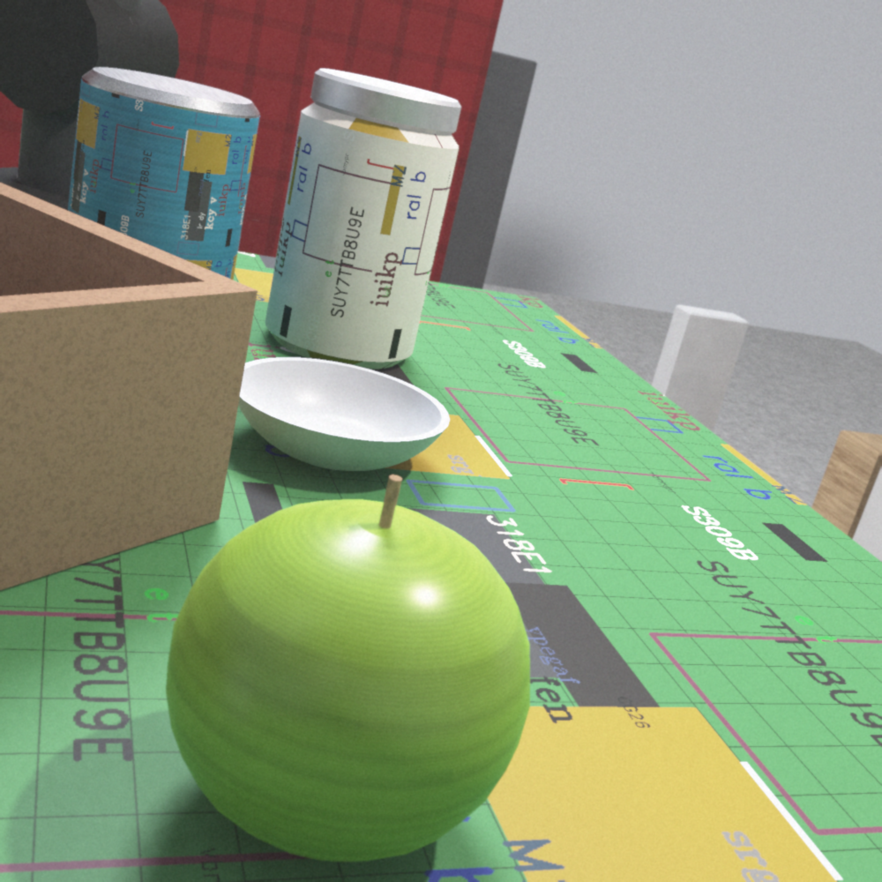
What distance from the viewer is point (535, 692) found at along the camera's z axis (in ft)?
0.954

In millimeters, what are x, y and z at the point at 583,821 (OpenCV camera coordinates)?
(32, 86, 245)

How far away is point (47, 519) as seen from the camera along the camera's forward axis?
28.2 cm

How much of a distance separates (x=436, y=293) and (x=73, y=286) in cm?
38.6

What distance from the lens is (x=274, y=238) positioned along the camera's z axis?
0.936 meters

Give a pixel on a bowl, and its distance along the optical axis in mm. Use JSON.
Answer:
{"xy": [339, 411], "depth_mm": 441}

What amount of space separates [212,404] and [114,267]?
5.6 centimetres

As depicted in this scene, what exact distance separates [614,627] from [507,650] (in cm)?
14.1

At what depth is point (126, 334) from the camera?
0.919 feet

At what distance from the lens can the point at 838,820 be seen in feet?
0.878

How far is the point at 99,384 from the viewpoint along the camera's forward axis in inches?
10.98

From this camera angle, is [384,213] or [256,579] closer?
[256,579]

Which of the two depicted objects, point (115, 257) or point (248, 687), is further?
point (115, 257)

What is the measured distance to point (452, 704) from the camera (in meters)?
0.190

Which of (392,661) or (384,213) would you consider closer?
(392,661)

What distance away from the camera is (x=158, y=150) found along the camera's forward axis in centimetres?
43.4

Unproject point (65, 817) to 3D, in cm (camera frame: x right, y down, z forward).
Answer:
(-7.3, 7.3, 21.2)

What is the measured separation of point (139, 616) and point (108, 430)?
5.0cm
